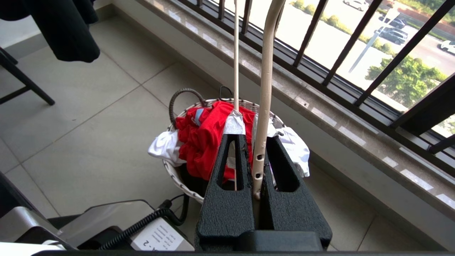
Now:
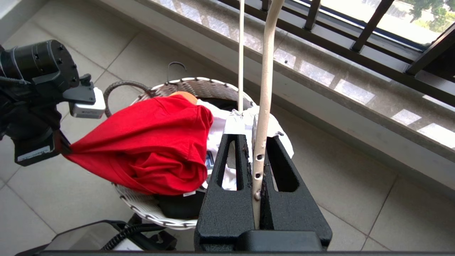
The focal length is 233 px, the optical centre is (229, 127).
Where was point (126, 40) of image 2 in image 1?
[163, 66]
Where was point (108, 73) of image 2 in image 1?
[142, 88]
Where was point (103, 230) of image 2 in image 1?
[139, 207]
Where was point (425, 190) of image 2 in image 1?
[396, 229]
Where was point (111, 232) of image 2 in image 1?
[147, 210]
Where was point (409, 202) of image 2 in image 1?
[384, 237]
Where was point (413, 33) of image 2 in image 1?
[393, 104]
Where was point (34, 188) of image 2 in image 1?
[47, 173]
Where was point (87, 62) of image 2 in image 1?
[125, 75]
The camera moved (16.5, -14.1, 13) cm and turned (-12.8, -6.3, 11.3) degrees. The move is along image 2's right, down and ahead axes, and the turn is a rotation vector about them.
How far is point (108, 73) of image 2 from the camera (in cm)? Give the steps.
Same point in image 1: (142, 88)
Lens distortion: small
Corrected for the turn = (142, 88) rotated by (12.8, 6.3, -11.3) degrees = (155, 51)
Disparity in x = 155 - 108 = 47 px
Pixels from centre = 155 - 229 = -74 px
Depth = (focal length × move right - pixels from centre × move ahead) / disparity = (233 × 16.5 - (-74) × 13) / 47 = (3844.5 - (-962)) / 47 = 4806.5 / 47 = 102.3 cm
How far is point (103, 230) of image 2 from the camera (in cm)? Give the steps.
Same point in image 1: (139, 207)
Lens distortion: small
Corrected for the turn = (139, 207) rotated by (12.8, 6.3, -11.3) degrees = (182, 163)
Disparity in x = 182 - 103 = 79 px
Pixels from centre = 182 - 229 = -47 px
Depth = (focal length × move right - pixels from centre × move ahead) / disparity = (233 × 16.5 - (-47) × 13) / 79 = (3844.5 - (-611)) / 79 = 4455.5 / 79 = 56.4 cm
